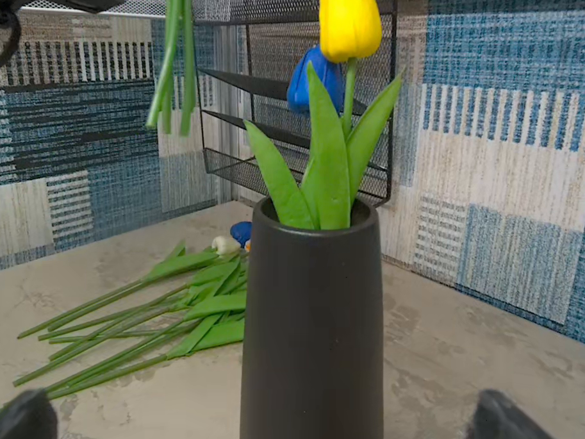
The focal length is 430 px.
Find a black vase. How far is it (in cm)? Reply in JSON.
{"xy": [313, 345], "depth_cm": 22.4}
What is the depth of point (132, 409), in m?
0.394
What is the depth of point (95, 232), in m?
0.803
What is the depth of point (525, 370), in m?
0.437
